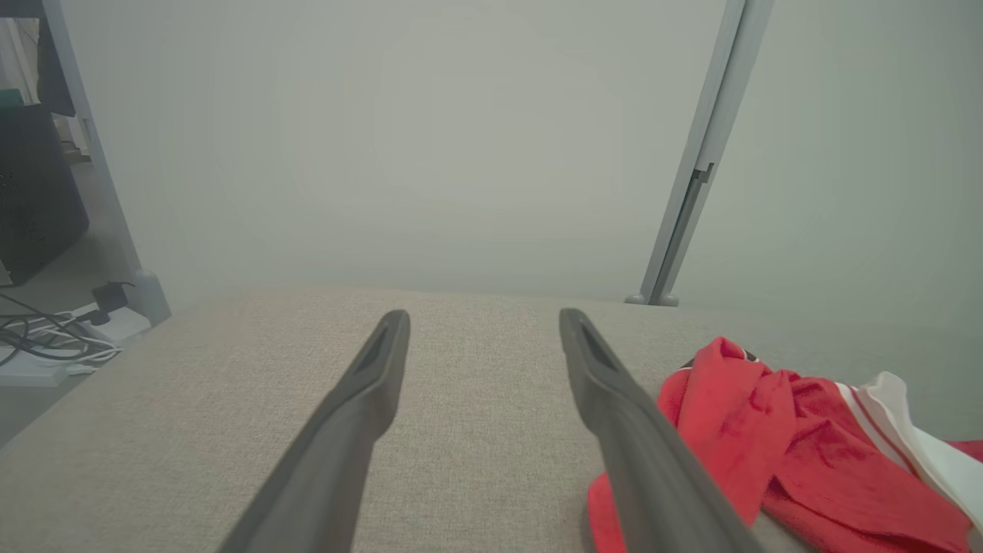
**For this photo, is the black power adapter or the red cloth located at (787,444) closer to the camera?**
red cloth

